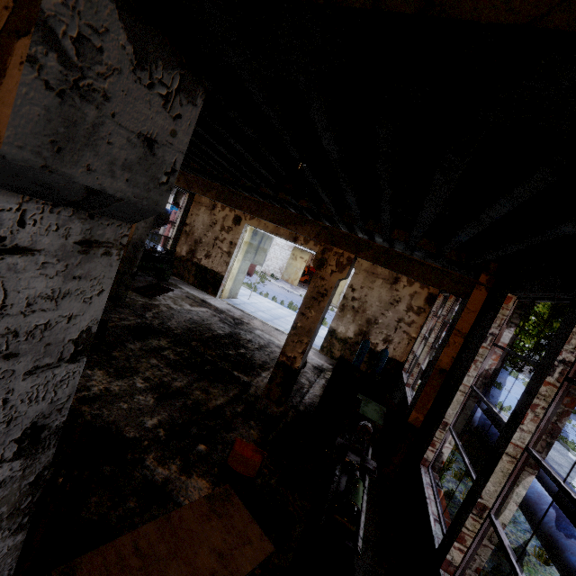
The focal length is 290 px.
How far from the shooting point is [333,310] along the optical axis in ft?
87.7

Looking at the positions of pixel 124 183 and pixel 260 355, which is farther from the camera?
pixel 260 355

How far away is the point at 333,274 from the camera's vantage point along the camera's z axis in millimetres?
6453

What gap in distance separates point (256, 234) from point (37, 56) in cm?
1420

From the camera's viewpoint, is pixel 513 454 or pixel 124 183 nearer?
pixel 124 183

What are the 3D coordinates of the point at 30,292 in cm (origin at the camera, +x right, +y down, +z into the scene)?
(-91, 1, 102)

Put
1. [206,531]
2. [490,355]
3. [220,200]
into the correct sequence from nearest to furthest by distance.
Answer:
1. [206,531]
2. [490,355]
3. [220,200]

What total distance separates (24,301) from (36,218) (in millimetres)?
302

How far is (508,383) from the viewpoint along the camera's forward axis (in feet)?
92.3

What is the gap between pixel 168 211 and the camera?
27.4m

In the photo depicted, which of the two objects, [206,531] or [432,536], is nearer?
[206,531]

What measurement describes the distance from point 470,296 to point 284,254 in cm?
2790

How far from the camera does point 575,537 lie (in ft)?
14.2

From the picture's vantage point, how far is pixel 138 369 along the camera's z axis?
599 cm

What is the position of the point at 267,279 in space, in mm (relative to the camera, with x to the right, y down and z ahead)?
(-2067, -873, 29391)

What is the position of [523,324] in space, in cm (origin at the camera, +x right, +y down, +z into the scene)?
(843, 131, 1032)

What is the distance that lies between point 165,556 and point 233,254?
12.2 meters

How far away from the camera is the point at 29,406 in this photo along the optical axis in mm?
1192

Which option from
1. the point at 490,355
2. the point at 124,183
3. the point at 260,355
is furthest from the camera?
the point at 260,355

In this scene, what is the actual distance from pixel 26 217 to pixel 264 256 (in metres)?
15.4

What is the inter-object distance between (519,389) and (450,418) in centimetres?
3125

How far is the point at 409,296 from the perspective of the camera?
36.7ft

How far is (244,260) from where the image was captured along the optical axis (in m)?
14.8
